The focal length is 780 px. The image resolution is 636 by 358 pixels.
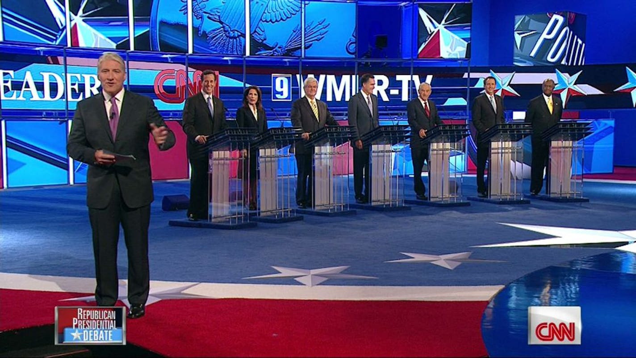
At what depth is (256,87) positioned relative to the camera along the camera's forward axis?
8617 millimetres

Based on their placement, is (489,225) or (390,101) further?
(390,101)

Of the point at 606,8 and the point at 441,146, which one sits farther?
the point at 606,8

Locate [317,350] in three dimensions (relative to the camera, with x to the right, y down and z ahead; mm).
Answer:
(-3, 789, 3594)

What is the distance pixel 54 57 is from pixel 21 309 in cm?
808

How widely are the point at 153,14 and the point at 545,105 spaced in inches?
259

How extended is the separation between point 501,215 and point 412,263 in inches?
131

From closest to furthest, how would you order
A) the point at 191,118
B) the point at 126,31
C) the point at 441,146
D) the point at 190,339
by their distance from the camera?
1. the point at 190,339
2. the point at 191,118
3. the point at 441,146
4. the point at 126,31

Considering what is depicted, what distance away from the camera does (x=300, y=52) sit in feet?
48.6

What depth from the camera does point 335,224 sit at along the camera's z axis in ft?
26.7

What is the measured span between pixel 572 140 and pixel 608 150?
5461 mm

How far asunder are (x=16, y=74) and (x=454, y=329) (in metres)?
9.20

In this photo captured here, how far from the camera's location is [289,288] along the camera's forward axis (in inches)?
195

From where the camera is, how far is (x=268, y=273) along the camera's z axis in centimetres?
546

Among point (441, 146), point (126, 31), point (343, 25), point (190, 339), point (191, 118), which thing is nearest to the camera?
point (190, 339)

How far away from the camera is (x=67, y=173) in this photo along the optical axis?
1209 centimetres

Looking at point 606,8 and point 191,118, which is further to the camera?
point 606,8

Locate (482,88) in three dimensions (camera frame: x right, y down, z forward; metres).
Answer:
(3.13, -1.72, 14.82)

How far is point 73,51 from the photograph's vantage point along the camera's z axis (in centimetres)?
1184

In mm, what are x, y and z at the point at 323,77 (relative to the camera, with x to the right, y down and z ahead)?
(93, -1833, 14148)

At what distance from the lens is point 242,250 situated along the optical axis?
21.2 feet

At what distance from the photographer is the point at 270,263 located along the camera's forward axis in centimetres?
583

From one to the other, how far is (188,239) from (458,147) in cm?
408
